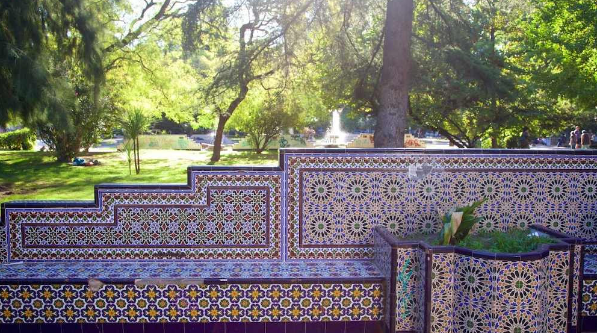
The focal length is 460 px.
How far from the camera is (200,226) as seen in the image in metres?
4.32

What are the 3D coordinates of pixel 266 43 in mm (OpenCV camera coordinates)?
(-763, -2982, 11101)

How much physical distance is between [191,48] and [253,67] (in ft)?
12.4

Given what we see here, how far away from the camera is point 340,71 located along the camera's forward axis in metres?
11.8

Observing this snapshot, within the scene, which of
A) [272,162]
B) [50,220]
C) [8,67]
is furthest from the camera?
[272,162]

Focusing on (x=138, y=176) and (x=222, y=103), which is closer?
(x=138, y=176)

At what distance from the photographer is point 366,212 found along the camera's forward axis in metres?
4.34

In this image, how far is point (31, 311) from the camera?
3.81 meters

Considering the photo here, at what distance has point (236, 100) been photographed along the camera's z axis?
17846 millimetres

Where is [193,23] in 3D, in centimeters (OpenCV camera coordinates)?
(-217, -295, 950)

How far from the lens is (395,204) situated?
14.2 ft

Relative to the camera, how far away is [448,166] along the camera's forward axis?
430 cm

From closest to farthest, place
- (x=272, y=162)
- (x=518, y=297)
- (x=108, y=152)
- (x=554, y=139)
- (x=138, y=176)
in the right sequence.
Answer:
(x=518, y=297) → (x=138, y=176) → (x=272, y=162) → (x=108, y=152) → (x=554, y=139)

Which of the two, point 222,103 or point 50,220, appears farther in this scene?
point 222,103

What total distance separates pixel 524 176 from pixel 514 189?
0.49 ft

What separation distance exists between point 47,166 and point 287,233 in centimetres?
1356

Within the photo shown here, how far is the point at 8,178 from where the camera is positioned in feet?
38.9

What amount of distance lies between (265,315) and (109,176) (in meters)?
10.4

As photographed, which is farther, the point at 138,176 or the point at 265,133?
the point at 265,133

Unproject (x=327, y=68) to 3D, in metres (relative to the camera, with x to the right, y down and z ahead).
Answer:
(1.01, -3.47, 16.21)

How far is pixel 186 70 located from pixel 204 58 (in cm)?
669

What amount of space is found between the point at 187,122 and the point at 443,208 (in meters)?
35.8

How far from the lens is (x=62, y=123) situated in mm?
7166
